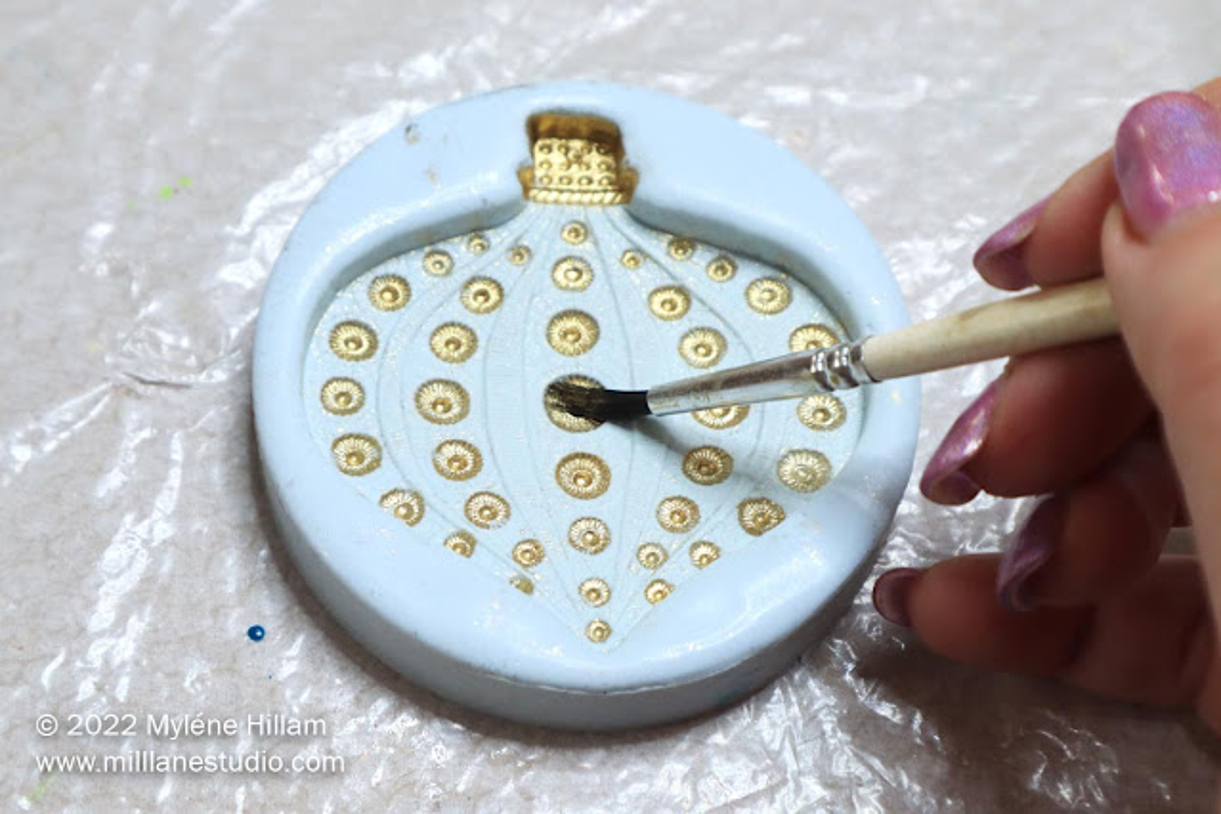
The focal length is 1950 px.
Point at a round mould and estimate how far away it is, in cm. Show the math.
Position in the image: (530, 484)
Endpoints: (364, 151), (788, 662)
Apparent span = √((788 − 364)² + (662 − 151)²) = 664 px
Physical span ≈ 8.9 cm
Depth = focal length × physical span ÷ apparent span = 1950 × 8.9 ÷ 664 = 26.1 cm
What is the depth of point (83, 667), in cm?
26.5
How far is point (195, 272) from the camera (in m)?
0.30
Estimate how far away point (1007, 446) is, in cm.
22.8
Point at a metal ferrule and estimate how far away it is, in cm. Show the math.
Position in the image: (765, 381)
Endpoints: (648, 402), (862, 362)
Apparent span = √((862 − 648)² + (402 − 362)²) = 218 px
Physical span ≈ 2.7 cm
Depth = focal length × physical span ÷ apparent span = 1950 × 2.7 ÷ 218 = 24.2 cm
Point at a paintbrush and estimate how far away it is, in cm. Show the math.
Position in the image: (870, 358)
Endpoints: (553, 404), (1111, 308)
Apparent span = √((1111 − 553)² + (404 − 308)²) = 566 px
Physical span ≈ 6.4 cm
Depth = focal length × physical span ÷ apparent span = 1950 × 6.4 ÷ 566 = 22.0 cm
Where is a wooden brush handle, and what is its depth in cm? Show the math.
Position in the image: (994, 331)
Endpoints: (862, 360), (1109, 304)
Apparent span = √((1109 − 862)² + (360 − 304)²) = 253 px
Physical span ≈ 2.7 cm
Depth = focal length × physical span ÷ apparent span = 1950 × 2.7 ÷ 253 = 20.8 cm
